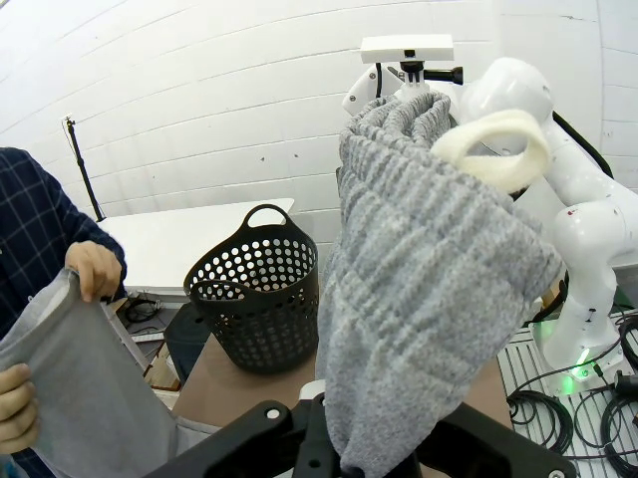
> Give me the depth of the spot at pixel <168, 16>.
Roughly 142.0 cm.
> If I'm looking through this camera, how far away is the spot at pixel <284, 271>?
Roughly 75.1 cm.
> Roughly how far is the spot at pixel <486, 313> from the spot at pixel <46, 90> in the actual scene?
Roughly 258.3 cm.
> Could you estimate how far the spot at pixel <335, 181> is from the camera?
Roughly 171.3 cm.
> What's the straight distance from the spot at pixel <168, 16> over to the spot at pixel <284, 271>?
Roughly 150.8 cm.
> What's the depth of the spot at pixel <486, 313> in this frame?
Roughly 6.2 cm.
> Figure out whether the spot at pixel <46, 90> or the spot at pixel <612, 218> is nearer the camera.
The spot at pixel <612, 218>.
